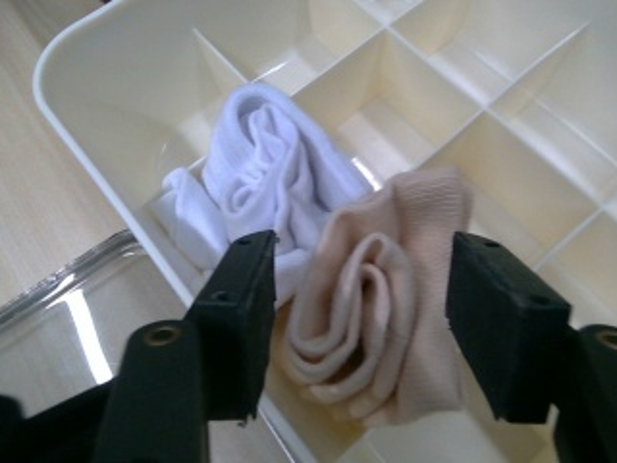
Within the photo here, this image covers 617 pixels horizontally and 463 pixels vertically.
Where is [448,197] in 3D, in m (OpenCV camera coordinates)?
(0.042, -0.010, 0.125)

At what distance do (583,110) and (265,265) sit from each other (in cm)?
18.7

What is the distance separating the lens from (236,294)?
0.239 ft

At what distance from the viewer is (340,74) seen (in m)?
0.183

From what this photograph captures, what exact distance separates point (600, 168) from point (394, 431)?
155 mm

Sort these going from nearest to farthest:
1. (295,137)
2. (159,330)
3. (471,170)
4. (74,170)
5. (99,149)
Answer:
(159,330) → (295,137) → (99,149) → (471,170) → (74,170)

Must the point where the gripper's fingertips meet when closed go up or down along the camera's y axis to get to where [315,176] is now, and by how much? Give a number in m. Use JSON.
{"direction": "up", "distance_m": 0.026}

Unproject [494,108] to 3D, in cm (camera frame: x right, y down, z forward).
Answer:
(8.0, -5.3, 17.7)

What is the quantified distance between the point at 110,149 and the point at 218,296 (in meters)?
0.141

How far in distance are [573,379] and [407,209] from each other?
78 millimetres

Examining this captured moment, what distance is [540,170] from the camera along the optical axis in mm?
160

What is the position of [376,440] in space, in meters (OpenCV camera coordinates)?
(0.028, 0.084, 0.167)

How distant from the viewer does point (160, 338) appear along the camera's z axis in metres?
0.066

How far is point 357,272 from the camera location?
12.8cm

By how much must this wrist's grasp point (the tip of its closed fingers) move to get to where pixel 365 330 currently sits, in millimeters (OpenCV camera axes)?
(5, 24, 15)

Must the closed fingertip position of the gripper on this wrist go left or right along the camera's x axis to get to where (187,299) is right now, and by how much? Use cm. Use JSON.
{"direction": "left", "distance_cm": 4.6}

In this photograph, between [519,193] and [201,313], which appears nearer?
[201,313]

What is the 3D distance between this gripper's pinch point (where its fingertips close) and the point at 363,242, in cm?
2.0

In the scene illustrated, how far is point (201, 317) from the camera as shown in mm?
70

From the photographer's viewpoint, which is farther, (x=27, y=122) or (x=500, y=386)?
(x=27, y=122)

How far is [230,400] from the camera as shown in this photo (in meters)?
0.073

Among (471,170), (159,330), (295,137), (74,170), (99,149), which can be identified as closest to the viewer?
(159,330)

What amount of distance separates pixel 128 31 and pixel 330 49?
0.107 meters

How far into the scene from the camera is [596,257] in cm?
16.2

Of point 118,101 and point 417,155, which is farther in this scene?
point 417,155

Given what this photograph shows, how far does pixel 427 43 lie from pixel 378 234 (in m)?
0.131

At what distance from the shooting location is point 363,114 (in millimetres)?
216
